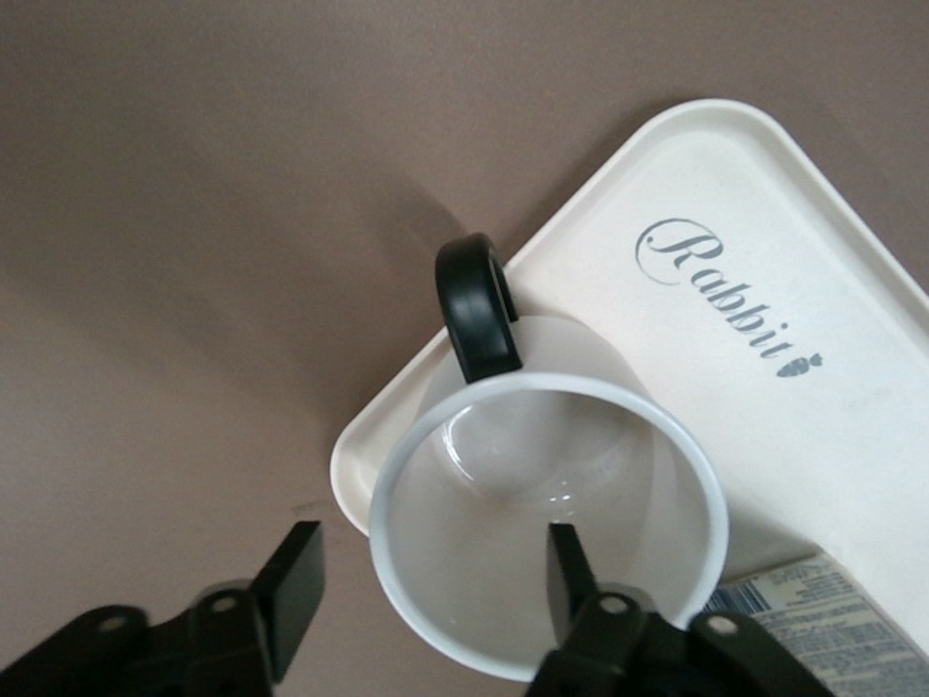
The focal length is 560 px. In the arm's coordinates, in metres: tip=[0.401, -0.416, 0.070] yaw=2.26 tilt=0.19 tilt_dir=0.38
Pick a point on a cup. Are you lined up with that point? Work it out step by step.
Cup: at (537, 431)
Where the gripper would land: (442, 523)
Offset right in the picture ~ 0.035 m
Offset up in the picture ~ 0.011 m
Picture right, in the arm's axes = (cos(yaw), sin(yaw)) = (cos(2.26), sin(2.26)) = (-0.636, 0.772)
Picture up, in the arm's axes = (-sin(yaw), cos(yaw)) = (-0.772, -0.636)
Move = offset right * picture right + offset up * picture up = 0.035 * (-0.636, 0.772) + 0.011 * (-0.772, -0.636) = (-0.031, 0.020) m
New position = tip + move = (0.401, -0.416) + (-0.031, 0.020) = (0.370, -0.396) m
Length of the move = sqrt((-0.031)**2 + 0.020**2) = 0.037 m
Lined up (within 0.02 m)? 0.037 >= 0.02, so no
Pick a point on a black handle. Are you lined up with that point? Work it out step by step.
Black handle: at (475, 298)
Where the gripper would land: (442, 523)
Offset right in the picture ~ 0.014 m
Offset up in the picture ~ 0.079 m
Picture right, in the arm's axes = (cos(yaw), sin(yaw)) = (cos(2.26), sin(2.26)) = (-0.636, 0.772)
Picture up, in the arm's axes = (-sin(yaw), cos(yaw)) = (-0.772, -0.636)
Move = offset right * picture right + offset up * picture up = 0.014 * (-0.636, 0.772) + 0.079 * (-0.772, -0.636) = (-0.070, -0.039) m
New position = tip + move = (0.401, -0.416) + (-0.070, -0.039) = (0.331, -0.455) m
Length of the move = sqrt((-0.070)**2 + (-0.039)**2) = 0.080 m
Lined up (within 0.02 m)? 0.080 >= 0.02, so no
